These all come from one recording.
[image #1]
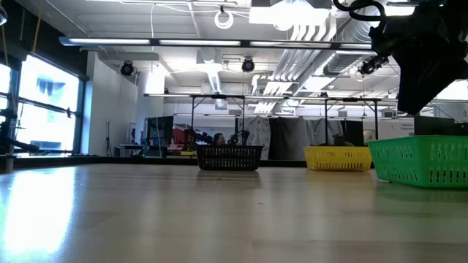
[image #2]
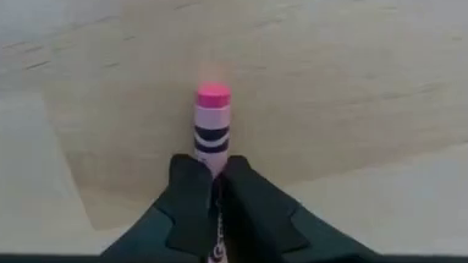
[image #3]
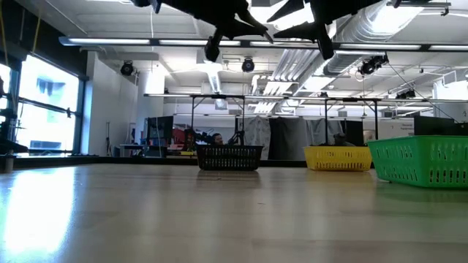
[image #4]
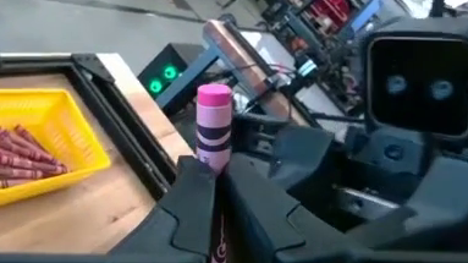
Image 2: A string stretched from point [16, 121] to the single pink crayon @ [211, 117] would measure 4.2 cm.
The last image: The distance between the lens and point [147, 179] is 56.3 cm.
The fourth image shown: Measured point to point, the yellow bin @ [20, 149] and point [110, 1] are 304.3 cm apart.
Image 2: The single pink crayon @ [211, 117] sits 8.9 cm from the camera.
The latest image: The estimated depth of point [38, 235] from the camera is 37.9 cm.
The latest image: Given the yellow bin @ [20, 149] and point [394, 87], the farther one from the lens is the yellow bin @ [20, 149].
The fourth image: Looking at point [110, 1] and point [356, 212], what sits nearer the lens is point [356, 212].
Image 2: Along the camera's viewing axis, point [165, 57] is 8.3 cm out.
